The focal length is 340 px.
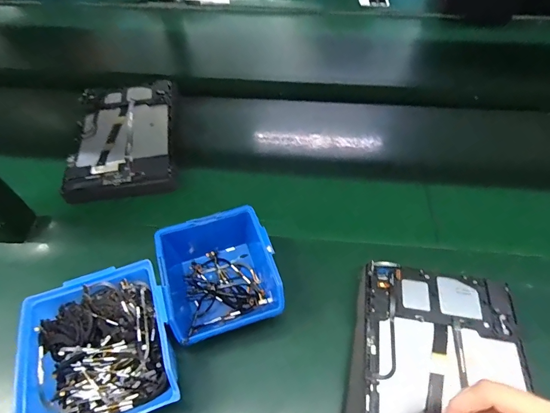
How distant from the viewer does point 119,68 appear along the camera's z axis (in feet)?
3.104

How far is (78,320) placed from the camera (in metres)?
0.336

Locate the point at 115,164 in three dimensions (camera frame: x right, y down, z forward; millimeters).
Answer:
(-238, -62, 511)

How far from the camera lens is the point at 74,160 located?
1.735 feet

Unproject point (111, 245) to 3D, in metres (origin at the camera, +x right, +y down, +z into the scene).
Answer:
(-0.220, 0.052, 0.461)

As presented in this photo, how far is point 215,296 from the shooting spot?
15.45 inches

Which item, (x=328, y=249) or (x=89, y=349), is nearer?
(x=89, y=349)

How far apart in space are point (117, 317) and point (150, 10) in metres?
0.824

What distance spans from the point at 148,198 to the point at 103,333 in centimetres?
21.3

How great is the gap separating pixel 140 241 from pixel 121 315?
0.139m

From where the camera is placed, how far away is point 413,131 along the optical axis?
576mm

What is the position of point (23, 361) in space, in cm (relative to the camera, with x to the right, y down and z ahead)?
(-22.6, 13.9, 30.9)

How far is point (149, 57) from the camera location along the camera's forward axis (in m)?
0.940

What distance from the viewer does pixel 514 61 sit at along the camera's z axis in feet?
2.380

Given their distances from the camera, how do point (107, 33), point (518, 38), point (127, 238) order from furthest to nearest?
point (107, 33) → point (518, 38) → point (127, 238)

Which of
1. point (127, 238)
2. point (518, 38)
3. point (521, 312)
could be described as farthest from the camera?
point (518, 38)

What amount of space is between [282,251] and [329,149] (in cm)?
22.5

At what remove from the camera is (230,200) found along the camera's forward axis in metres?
0.493

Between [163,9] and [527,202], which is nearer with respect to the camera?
[527,202]

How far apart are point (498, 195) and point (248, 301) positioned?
0.383 metres

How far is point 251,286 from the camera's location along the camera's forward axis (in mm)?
404

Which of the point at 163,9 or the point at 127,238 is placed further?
the point at 163,9

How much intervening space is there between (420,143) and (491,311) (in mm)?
305
